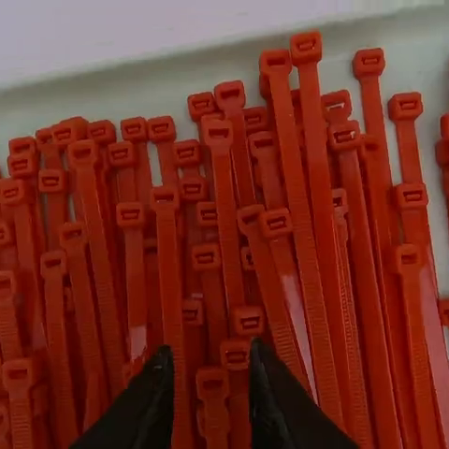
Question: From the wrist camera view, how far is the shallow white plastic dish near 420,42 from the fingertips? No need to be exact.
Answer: Around 12 centimetres.

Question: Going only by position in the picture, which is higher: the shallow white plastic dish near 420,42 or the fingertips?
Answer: The shallow white plastic dish near 420,42.

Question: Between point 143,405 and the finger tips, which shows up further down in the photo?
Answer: Point 143,405.

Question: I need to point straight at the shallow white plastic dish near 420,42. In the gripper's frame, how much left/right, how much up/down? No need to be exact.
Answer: Right 7 centimetres / up 8 centimetres.

